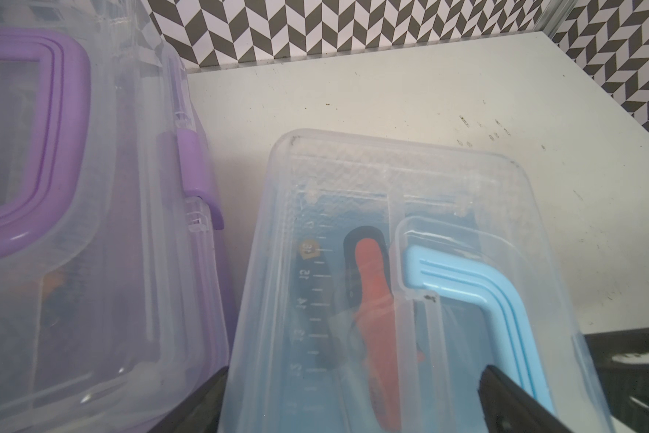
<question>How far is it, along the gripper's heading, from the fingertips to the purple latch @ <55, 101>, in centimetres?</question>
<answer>6.8 cm</answer>
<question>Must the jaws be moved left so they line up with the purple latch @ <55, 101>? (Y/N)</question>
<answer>Y</answer>
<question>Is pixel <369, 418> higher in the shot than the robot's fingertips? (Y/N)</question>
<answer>N</answer>
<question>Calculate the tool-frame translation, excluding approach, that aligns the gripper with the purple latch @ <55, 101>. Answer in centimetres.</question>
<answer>left by 13.5 cm; up by 8.5 cm</answer>
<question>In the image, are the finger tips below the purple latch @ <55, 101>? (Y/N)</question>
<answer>Y</answer>
